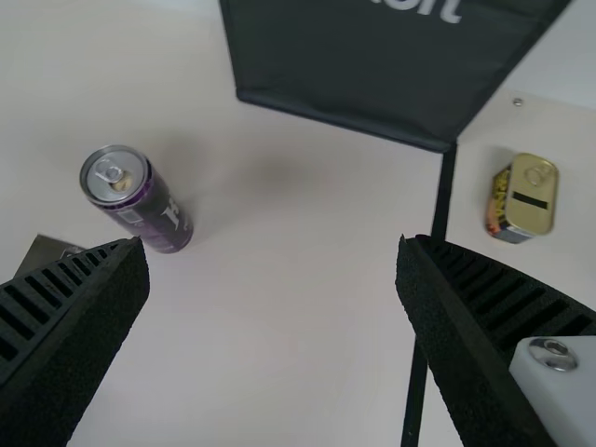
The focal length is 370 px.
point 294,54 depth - 40.2 centimeters
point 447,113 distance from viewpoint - 42.2 centimeters
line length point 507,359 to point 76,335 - 8.5 centimeters
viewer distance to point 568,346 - 6.3 centimeters
